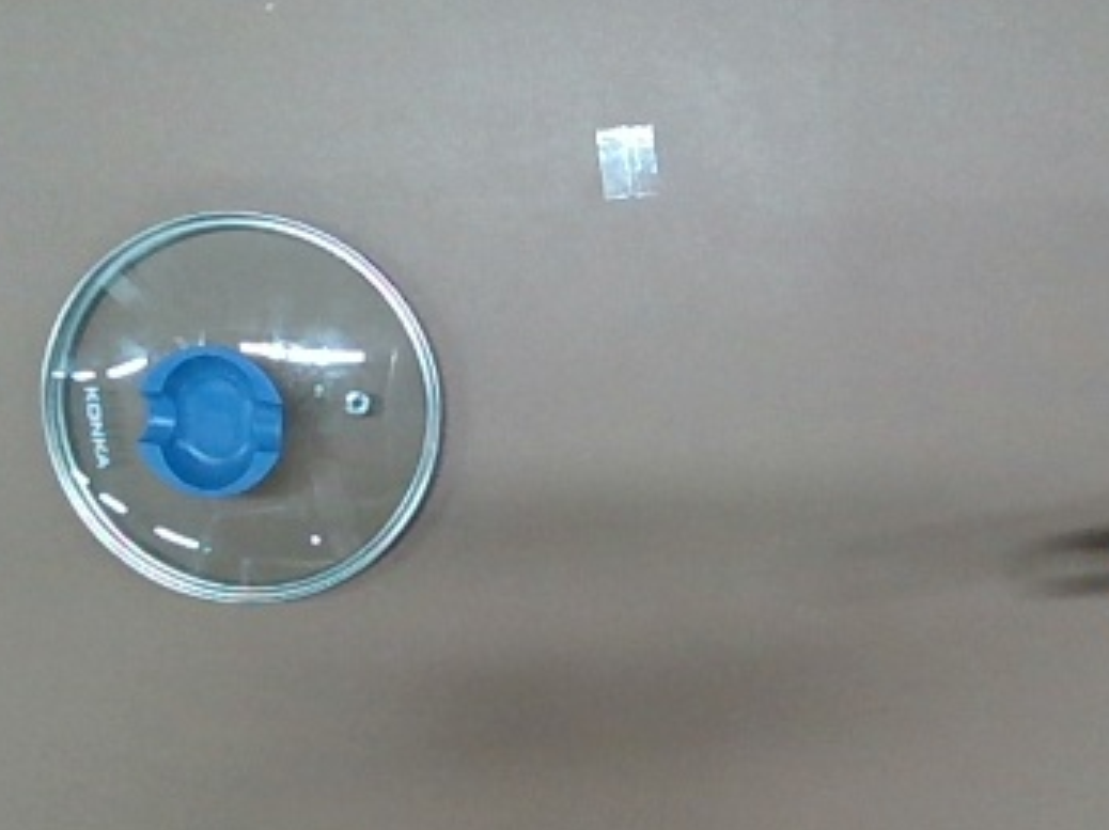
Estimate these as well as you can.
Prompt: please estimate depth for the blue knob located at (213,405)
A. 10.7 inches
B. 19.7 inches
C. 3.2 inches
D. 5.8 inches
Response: B. 19.7 inches

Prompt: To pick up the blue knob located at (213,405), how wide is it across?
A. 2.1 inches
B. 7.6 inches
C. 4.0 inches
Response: A. 2.1 inches

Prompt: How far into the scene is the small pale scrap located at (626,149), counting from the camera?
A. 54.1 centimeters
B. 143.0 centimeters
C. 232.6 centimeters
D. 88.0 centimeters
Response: A. 54.1 centimeters

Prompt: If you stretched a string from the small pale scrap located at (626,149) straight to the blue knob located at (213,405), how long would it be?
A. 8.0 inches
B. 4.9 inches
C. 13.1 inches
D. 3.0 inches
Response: A. 8.0 inches

